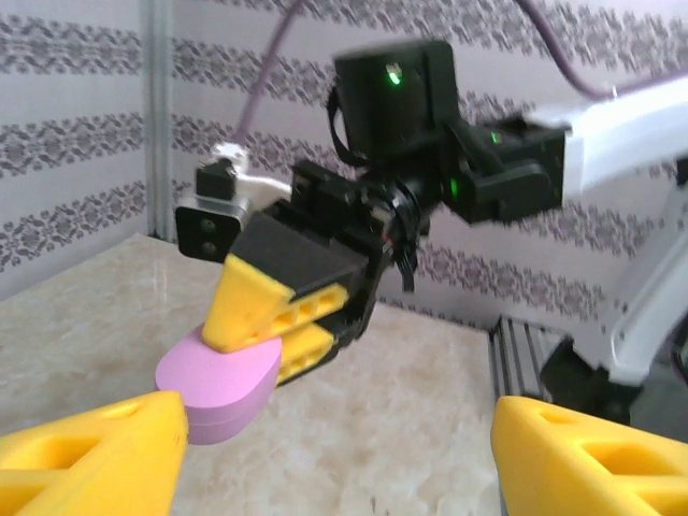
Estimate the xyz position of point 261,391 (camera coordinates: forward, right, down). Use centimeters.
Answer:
(16.5, -2.9, 5.1)

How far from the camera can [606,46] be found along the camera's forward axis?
601 millimetres

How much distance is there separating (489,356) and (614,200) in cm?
31.9

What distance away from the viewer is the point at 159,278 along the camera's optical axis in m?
0.726

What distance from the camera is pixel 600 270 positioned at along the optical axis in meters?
0.717

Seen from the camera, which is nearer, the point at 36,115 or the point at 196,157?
the point at 36,115

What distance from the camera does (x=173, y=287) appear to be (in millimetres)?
709

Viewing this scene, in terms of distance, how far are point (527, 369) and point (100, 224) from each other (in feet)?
2.558

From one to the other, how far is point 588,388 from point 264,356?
1.268ft

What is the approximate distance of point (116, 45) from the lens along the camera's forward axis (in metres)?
0.702

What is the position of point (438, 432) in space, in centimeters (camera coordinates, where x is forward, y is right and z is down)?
(51.6, 12.4, 21.0)

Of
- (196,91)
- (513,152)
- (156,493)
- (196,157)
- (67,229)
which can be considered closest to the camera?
(156,493)

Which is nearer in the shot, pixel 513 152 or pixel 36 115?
pixel 513 152

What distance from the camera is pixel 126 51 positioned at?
28.47 inches

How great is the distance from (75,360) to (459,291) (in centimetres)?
62.7

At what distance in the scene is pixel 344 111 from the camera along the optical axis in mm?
263

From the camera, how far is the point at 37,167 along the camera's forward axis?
0.622m

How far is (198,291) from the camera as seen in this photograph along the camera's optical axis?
0.711m

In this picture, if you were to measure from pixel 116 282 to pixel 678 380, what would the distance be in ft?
3.004

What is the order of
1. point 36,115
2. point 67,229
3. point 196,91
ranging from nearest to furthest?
point 36,115
point 67,229
point 196,91

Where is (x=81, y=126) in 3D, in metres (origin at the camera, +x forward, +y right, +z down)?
(0.679, -0.415, -0.219)

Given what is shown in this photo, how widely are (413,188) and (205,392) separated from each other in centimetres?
17.8
